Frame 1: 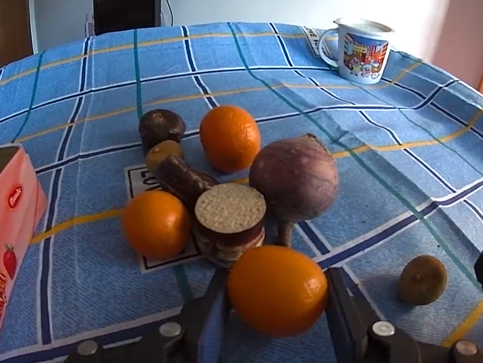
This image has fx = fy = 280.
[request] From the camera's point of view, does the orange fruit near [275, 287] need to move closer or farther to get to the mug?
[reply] farther
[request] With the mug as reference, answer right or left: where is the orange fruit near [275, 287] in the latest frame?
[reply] left
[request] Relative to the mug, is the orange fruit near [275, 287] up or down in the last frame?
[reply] down
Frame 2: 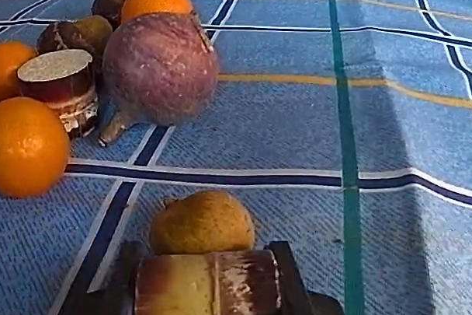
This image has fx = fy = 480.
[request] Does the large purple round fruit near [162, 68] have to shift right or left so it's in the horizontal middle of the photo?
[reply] right
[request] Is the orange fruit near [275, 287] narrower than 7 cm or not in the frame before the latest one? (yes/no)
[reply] yes
